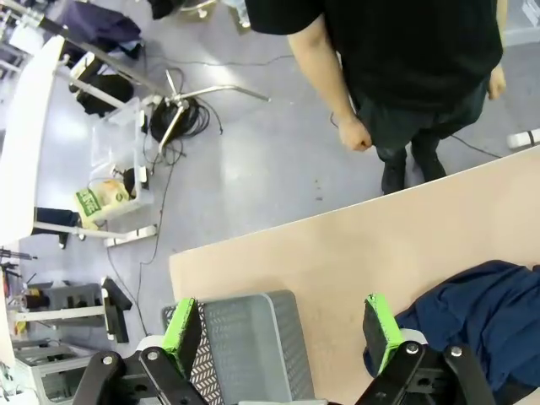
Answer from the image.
Query: What's the straight distance from the surface at x=290, y=15 over to the surface at x=65, y=108?
[A] 595 cm
[B] 335 cm
Result: [B] 335 cm
Query: What's the straight distance from the surface at x=509, y=39 over to the surface at x=304, y=366?
[A] 248 cm
[B] 125 cm
[C] 176 cm
[D] 89 cm
Result: [C] 176 cm
Query: What's the straight distance from the surface at x=92, y=265 over to the surface at x=18, y=260?
[A] 183 cm
[B] 267 cm
Result: [A] 183 cm
